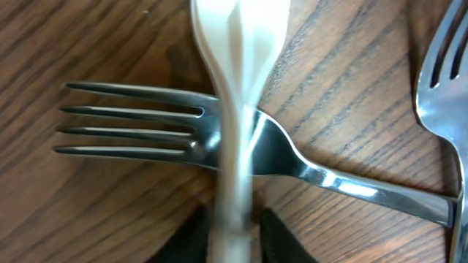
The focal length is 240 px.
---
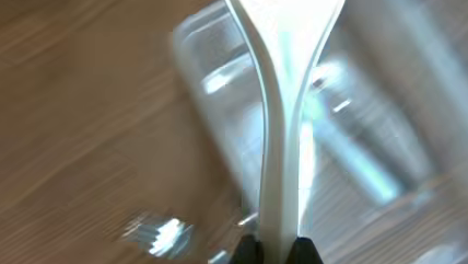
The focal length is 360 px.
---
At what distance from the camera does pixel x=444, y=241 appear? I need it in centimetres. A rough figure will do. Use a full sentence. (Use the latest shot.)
From where the picture was taken, pixel x=444, y=241 is about 34cm away.
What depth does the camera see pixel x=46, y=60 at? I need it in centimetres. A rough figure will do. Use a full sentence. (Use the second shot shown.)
Pixel x=46, y=60 lies at roughly 39cm from the camera.
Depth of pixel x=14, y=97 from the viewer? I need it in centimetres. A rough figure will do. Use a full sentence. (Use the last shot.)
The distance from the camera to pixel x=14, y=97 is 38cm.
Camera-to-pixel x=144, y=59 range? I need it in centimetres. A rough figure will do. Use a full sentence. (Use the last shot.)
Relative to the camera, pixel x=144, y=59 sits at a depth of 38cm.
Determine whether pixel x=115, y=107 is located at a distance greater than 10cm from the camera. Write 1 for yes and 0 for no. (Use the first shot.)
0
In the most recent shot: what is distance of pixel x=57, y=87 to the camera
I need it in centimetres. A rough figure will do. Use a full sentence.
The z-distance from the camera to pixel x=57, y=87 is 38cm.
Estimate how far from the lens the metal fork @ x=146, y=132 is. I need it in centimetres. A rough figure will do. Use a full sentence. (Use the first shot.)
The depth of the metal fork @ x=146, y=132 is 8cm.
